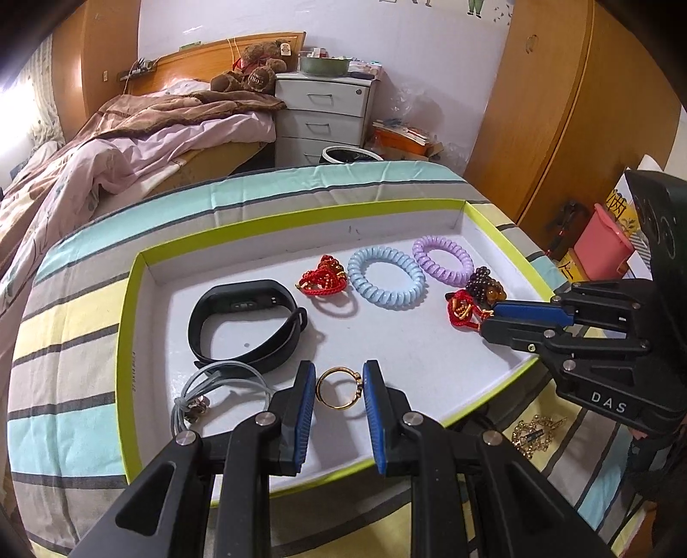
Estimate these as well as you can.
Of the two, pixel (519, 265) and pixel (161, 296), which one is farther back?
pixel (519, 265)

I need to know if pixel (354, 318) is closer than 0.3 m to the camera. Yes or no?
Yes.

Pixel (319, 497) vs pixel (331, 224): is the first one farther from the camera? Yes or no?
No.

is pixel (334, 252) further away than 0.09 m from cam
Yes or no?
Yes.

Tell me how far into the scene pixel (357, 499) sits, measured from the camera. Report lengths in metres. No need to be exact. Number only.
0.10

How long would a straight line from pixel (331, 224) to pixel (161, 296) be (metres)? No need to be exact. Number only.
0.13

